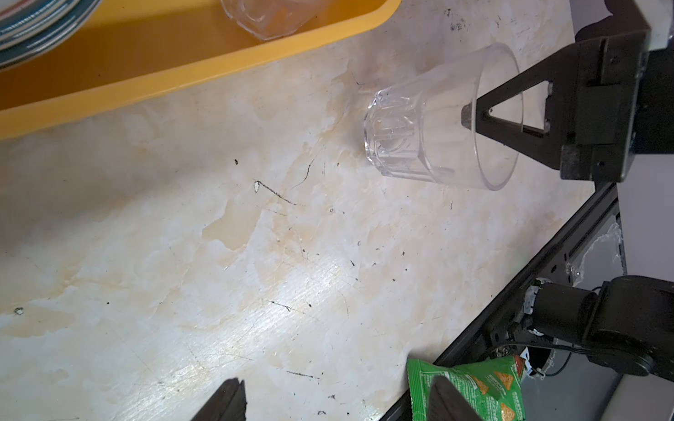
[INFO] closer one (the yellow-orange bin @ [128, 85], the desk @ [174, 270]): yellow-orange bin
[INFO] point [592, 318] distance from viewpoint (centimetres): 34
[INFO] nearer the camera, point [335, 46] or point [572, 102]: point [572, 102]
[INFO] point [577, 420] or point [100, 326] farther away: point [577, 420]
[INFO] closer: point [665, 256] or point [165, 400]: point [165, 400]
